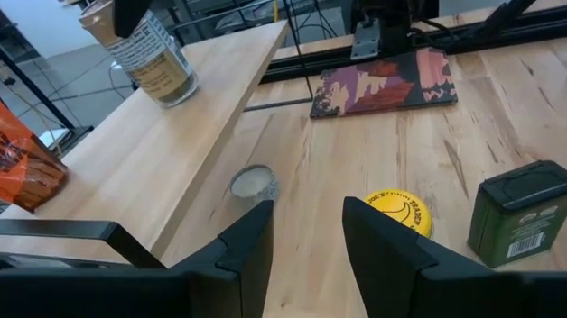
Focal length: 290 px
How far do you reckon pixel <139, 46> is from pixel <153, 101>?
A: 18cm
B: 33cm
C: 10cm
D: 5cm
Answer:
C: 10cm
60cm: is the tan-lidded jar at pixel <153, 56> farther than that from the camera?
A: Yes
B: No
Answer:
B: No
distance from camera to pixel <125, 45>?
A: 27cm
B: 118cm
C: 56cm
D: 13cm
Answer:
A: 27cm
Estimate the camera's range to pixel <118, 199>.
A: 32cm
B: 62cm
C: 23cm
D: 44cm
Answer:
C: 23cm
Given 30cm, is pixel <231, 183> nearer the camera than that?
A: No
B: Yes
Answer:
A: No
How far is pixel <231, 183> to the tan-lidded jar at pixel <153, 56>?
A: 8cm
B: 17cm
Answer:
B: 17cm
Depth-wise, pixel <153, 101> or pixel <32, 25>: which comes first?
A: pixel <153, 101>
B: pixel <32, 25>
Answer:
A: pixel <153, 101>
